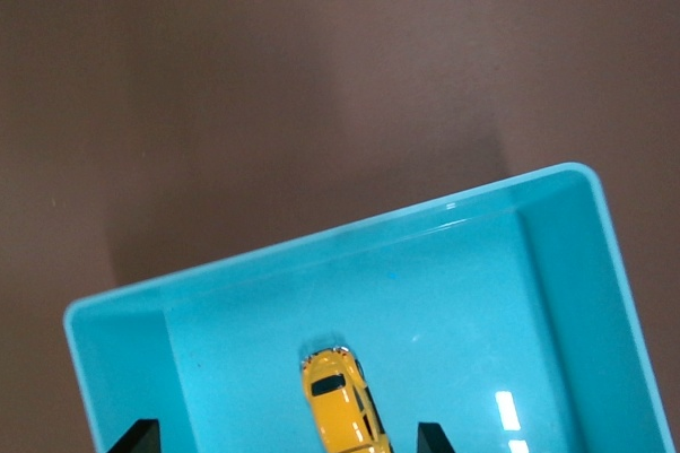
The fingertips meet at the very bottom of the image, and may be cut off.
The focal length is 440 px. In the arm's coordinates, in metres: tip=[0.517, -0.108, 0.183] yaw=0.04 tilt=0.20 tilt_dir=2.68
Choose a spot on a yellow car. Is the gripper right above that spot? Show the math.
Yellow car: at (347, 418)
Spot straight below the gripper: (346, 343)
Error right in the picture ≈ 0.003 m
Error up in the picture ≈ -0.050 m
Picture right, in the arm's axes = (cos(yaw), sin(yaw)) = (cos(0.04), sin(0.04)) = (0.999, 0.040)
Picture up, in the arm's axes = (-sin(yaw), cos(yaw)) = (-0.040, 0.999)
Move = error right × picture right + error up × picture up = 0.003 × (0.999, 0.040) + (-0.050) × (-0.040, 0.999) = (0.005, -0.050) m
Goal = tip + move = (0.517, -0.108) + (0.005, -0.050) = (0.522, -0.158) m
Distance to move = √(0.005² + (-0.050)²) = 0.050 m
Lined up (within 0.02 m)? 0.050 ≥ 0.02, so no
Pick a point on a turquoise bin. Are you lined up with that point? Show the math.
Turquoise bin: at (480, 302)
Spot straight below the gripper: (346, 343)
Error right in the picture ≈ 0.102 m
Error up in the picture ≈ 0.032 m
Picture right, in the arm's axes = (cos(yaw), sin(yaw)) = (cos(0.04), sin(0.04)) = (0.999, 0.040)
Picture up, in the arm's axes = (-sin(yaw), cos(yaw)) = (-0.040, 0.999)
Move = error right × picture right + error up × picture up = 0.102 × (0.999, 0.040) + 0.032 × (-0.040, 0.999) = (0.101, 0.036) m
Goal = tip + move = (0.517, -0.108) + (0.101, 0.036) = (0.618, -0.072) m
Distance to move = √(0.101² + 0.036²) = 0.107 m
Lined up (within 0.02 m)? 0.107 ≥ 0.02, so no
